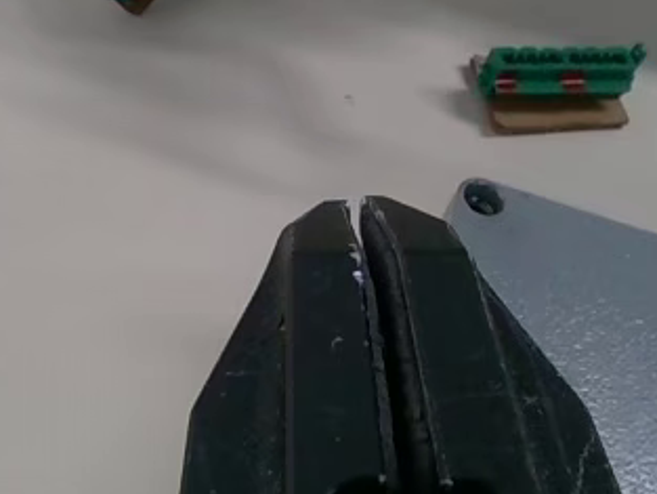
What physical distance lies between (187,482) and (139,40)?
7.74 inches

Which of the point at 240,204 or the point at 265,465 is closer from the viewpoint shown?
the point at 265,465

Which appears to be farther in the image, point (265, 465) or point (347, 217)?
point (347, 217)

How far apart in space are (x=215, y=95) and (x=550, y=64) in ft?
0.326

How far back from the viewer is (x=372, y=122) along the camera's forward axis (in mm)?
238

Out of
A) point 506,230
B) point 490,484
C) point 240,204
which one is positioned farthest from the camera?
point 240,204

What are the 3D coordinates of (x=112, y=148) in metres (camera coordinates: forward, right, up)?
(0.216, -0.057, 0.026)

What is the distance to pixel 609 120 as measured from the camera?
252mm

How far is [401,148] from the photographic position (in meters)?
0.235

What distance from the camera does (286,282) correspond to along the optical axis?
0.076m

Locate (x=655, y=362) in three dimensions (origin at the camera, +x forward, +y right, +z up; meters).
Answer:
(0.141, 0.053, -0.019)

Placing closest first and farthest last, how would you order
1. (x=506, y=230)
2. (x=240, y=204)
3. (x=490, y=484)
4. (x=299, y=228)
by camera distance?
1. (x=490, y=484)
2. (x=299, y=228)
3. (x=506, y=230)
4. (x=240, y=204)

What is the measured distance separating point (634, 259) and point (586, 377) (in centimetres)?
2.7

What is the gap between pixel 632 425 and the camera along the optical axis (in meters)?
0.133

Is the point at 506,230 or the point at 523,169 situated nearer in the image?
the point at 506,230

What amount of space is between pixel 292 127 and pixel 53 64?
0.234 feet

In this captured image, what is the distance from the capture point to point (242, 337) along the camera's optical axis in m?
0.073

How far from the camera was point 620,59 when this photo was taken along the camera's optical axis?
9.75 inches

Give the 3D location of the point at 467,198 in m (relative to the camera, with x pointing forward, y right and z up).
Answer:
(0.154, 0.025, 0.009)

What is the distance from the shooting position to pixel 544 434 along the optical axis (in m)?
0.064

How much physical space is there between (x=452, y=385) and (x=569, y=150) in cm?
19.7

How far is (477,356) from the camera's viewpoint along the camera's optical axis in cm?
6.8
